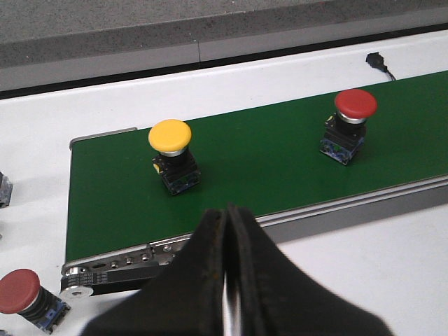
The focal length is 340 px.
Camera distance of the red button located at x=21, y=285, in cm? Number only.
29.7

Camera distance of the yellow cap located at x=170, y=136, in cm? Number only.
30.2

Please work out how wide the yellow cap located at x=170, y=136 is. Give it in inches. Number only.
1.5

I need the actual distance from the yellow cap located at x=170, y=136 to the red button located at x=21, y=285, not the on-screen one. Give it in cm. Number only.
18.1

